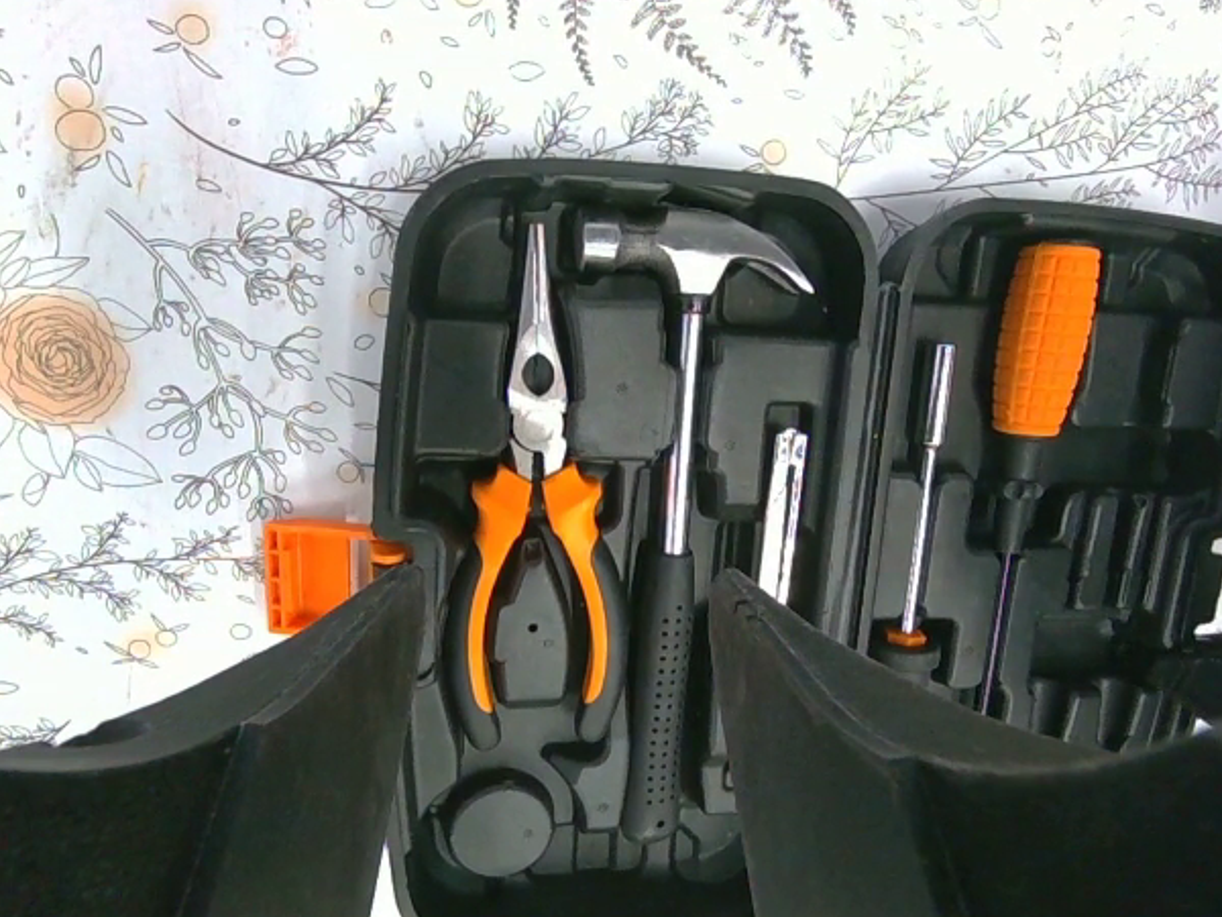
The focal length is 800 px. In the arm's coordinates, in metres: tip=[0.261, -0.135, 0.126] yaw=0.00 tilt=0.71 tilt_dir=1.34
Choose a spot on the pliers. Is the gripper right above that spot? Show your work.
Pliers: pixel (573, 512)
Where the gripper would land: (510, 489)
Error right in the image ≈ 0.019 m
Error up in the image ≈ -0.007 m
Image right, in the arm's axes = (cos(yaw), sin(yaw)) = (cos(0.00), sin(0.00)) = (1.000, 0.000)
Image up, in the arm's axes = (-sin(yaw), cos(yaw)) = (0.000, 1.000)
Move = error right * image right + error up * image up = 0.019 * (1.000, 0.000) + (-0.007) * (0.000, 1.000) = (0.019, -0.007) m
New position = tip + move = (0.261, -0.135) + (0.019, -0.007) = (0.280, -0.142) m
Distance to move = sqrt(0.019^2 + (-0.007)^2) = 0.02025 m
Lined up (within 0.02 m)? 0.02025 >= 0.02, so no
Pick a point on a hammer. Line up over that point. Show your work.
Hammer: pixel (669, 598)
Where the gripper would land: (510, 489)
Error right in the image ≈ 0.050 m
Error up in the image ≈ -0.038 m
Image right, in the arm's axes = (cos(yaw), sin(yaw)) = (cos(0.00), sin(0.00)) = (1.000, 0.000)
Image up, in the arm's axes = (-sin(yaw), cos(yaw)) = (0.000, 1.000)
Move = error right * image right + error up * image up = 0.050 * (1.000, 0.000) + (-0.038) * (0.000, 1.000) = (0.050, -0.038) m
New position = tip + move = (0.261, -0.135) + (0.050, -0.038) = (0.311, -0.173) m
Distance to move = sqrt(0.050^2 + (-0.038)^2) = 0.063 m
Lined up before the move (within 0.02 m)? 0.063 >= 0.02, so no
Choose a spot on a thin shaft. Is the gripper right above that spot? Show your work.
Thin shaft: pixel (925, 498)
Where the gripper would land: (510, 489)
Error right in the image ≈ 0.138 m
Error up in the image ≈ -0.008 m
Image right, in the arm's axes = (cos(yaw), sin(yaw)) = (cos(0.00), sin(0.00)) = (1.000, 0.000)
Image up, in the arm's axes = (-sin(yaw), cos(yaw)) = (0.000, 1.000)
Move = error right * image right + error up * image up = 0.138 * (1.000, 0.000) + (-0.008) * (0.000, 1.000) = (0.138, -0.008) m
New position = tip + move = (0.261, -0.135) + (0.138, -0.008) = (0.399, -0.143) m
Distance to move = sqrt(0.138^2 + (-0.008)^2) = 0.138 m
Lined up (within 0.02 m)? 0.138 >= 0.02, so no
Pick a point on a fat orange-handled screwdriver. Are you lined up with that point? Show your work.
Fat orange-handled screwdriver: pixel (1049, 335)
Where the gripper would land: (510, 489)
Error right in the image ≈ 0.174 m
Error up in the image ≈ 0.046 m
Image right, in the arm's axes = (cos(yaw), sin(yaw)) = (cos(0.00), sin(0.00)) = (1.000, 0.000)
Image up, in the arm's axes = (-sin(yaw), cos(yaw)) = (0.000, 1.000)
Move = error right * image right + error up * image up = 0.174 * (1.000, 0.000) + 0.046 * (0.000, 1.000) = (0.174, 0.046) m
New position = tip + move = (0.261, -0.135) + (0.174, 0.046) = (0.435, -0.089) m
Distance to move = sqrt(0.174^2 + 0.046^2) = 0.180 m
Lined up (within 0.02 m)? 0.180 >= 0.02, so no
